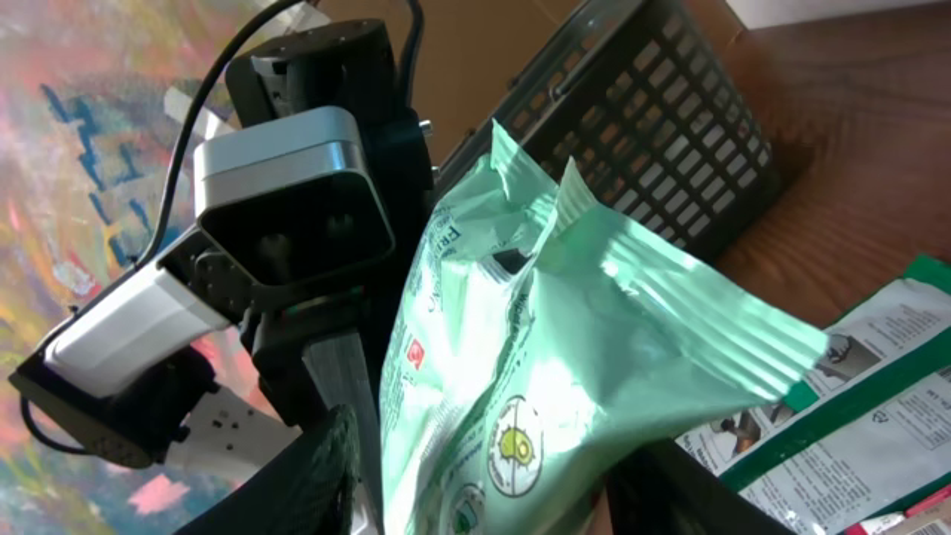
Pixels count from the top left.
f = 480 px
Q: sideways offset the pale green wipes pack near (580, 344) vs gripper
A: Right 1.5 centimetres
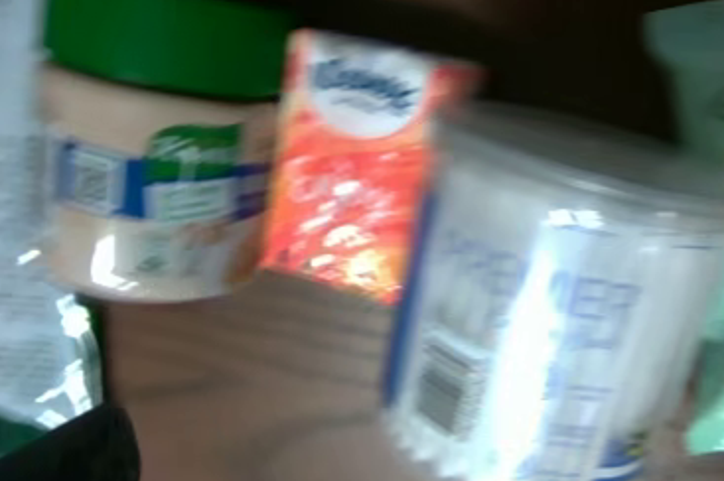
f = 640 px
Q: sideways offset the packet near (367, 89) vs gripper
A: Left 2.3 centimetres
